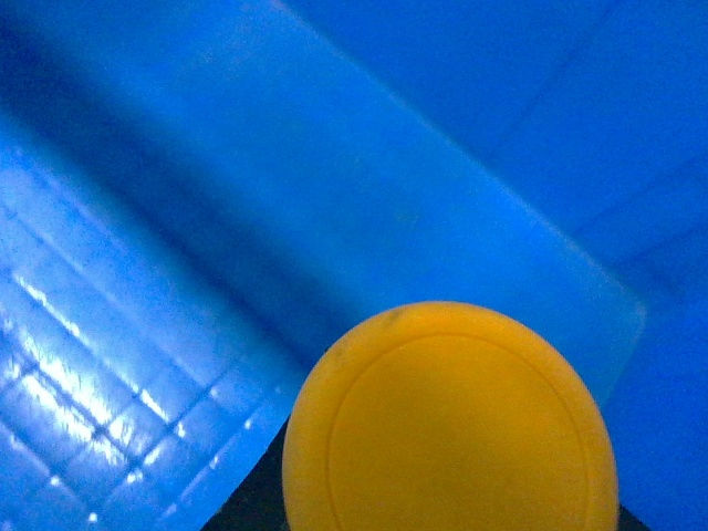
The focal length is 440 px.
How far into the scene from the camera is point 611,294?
0.809ft

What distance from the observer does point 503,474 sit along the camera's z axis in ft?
0.200

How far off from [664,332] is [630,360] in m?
0.022

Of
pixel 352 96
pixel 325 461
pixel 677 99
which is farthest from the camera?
pixel 352 96

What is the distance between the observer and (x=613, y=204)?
0.214 m

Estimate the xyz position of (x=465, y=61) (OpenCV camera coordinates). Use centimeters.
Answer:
(5.0, -10.4, 21.1)

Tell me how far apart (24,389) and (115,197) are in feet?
0.321

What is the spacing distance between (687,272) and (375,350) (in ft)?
0.705

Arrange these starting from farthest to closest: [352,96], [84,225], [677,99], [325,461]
[352,96] > [84,225] > [677,99] > [325,461]

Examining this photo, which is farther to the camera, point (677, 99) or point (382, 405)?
point (677, 99)

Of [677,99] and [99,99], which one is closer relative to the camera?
[677,99]

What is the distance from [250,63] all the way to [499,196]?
165 millimetres

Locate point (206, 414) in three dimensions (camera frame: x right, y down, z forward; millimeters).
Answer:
(-70, 61, 199)

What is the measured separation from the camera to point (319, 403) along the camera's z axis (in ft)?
0.208

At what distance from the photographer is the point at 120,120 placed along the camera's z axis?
0.784 feet

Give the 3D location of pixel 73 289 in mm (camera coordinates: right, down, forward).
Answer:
(-135, 5, 208)

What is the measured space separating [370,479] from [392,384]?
0.51 inches

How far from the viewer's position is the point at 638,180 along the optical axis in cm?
19.6

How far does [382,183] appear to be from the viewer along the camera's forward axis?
0.249 m

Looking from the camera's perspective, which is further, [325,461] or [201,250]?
[201,250]

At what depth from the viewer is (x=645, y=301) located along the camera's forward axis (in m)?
0.243

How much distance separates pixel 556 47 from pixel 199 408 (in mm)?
216

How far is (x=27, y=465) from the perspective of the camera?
182 millimetres
